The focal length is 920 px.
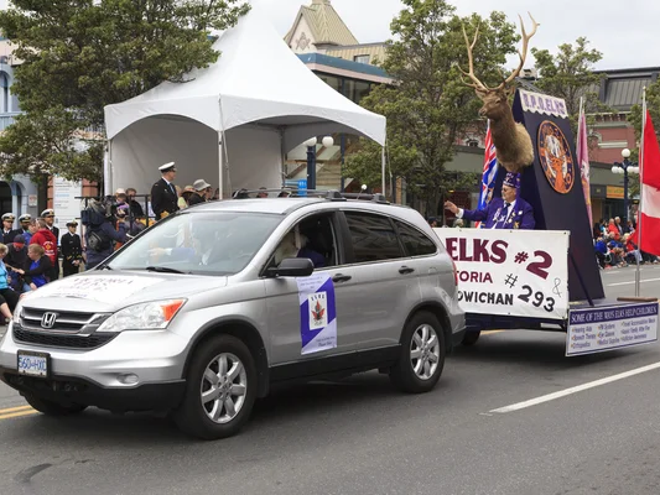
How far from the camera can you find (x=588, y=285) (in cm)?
1108

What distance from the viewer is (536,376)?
957 centimetres

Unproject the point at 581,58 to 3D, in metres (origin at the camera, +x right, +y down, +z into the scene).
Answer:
(11.51, -8.65, 42.04)

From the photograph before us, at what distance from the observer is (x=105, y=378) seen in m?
6.03

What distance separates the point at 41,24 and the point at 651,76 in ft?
184

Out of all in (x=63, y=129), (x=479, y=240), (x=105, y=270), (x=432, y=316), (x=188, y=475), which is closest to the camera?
(x=188, y=475)

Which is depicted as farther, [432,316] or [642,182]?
[642,182]

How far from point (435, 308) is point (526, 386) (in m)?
1.28

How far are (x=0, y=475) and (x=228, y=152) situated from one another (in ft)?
50.4

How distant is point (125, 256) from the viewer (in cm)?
752

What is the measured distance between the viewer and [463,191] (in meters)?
40.9

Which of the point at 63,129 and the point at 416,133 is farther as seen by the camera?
the point at 416,133

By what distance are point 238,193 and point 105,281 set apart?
7.52 ft

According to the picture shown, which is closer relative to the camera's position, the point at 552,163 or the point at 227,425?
the point at 227,425

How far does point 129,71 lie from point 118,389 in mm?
15569

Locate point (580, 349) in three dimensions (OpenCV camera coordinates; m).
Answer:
(2.73, 1.11, 10.00)

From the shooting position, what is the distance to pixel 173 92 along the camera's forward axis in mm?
17631

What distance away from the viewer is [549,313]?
9948 millimetres

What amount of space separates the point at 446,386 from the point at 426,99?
75.1ft

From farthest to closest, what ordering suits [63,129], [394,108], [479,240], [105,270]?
[394,108], [63,129], [479,240], [105,270]

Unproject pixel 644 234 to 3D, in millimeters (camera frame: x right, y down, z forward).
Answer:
(4136, -171, 12070)

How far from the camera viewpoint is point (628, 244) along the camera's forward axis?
3482 cm

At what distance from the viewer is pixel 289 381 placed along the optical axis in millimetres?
7102
